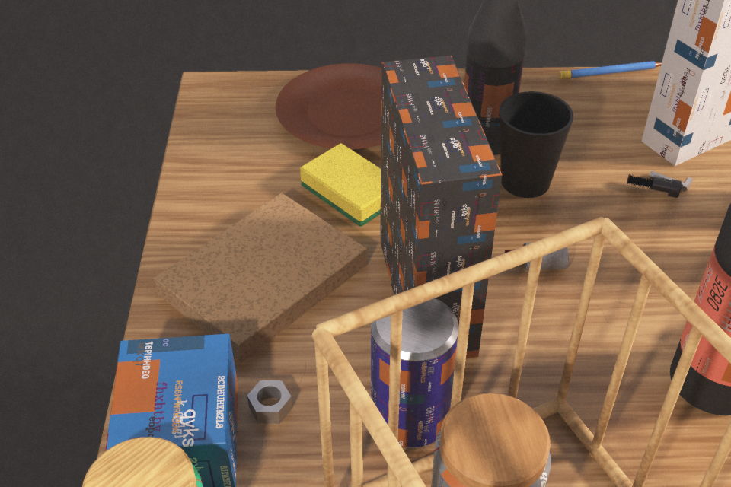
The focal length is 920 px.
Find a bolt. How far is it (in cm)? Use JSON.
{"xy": [657, 185], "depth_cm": 96.7}
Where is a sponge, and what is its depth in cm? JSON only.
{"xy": [345, 183], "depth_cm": 95.1}
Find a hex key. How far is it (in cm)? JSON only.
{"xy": [665, 178], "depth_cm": 98.4}
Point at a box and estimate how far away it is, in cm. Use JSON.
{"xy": [180, 400], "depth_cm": 70.4}
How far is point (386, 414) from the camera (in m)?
0.73
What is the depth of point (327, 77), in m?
1.11
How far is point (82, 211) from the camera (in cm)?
230.7
